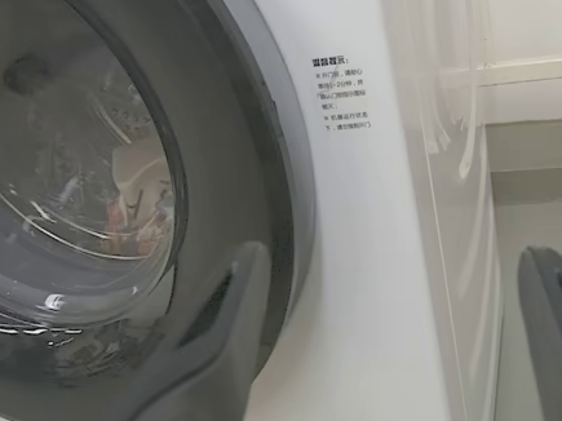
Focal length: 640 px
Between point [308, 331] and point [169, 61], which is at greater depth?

point [308, 331]

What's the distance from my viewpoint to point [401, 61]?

36.1 centimetres

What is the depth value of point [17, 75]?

54.8 centimetres

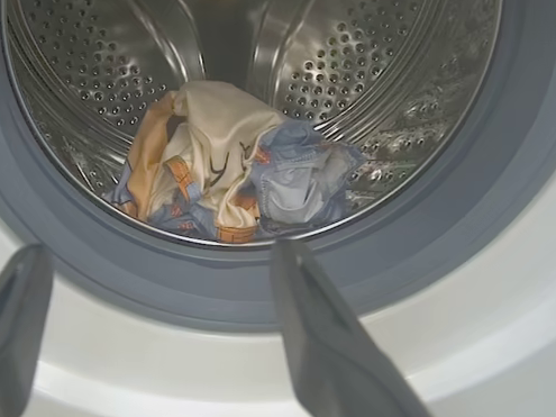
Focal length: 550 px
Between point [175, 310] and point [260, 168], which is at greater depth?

point [260, 168]

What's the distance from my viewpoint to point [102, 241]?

32.5 centimetres

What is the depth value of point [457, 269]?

35.1 centimetres

